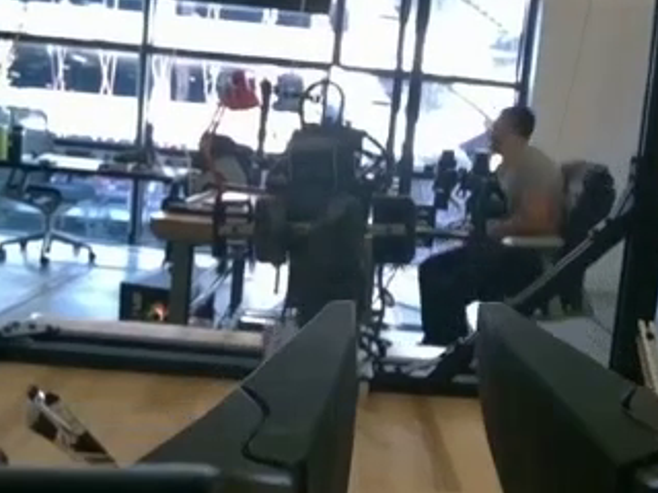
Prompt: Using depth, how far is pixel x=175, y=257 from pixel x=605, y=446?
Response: Approximately 2.07 meters

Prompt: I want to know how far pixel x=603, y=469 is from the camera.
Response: Approximately 0.06 meters

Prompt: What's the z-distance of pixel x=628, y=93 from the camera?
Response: Approximately 3.96 meters

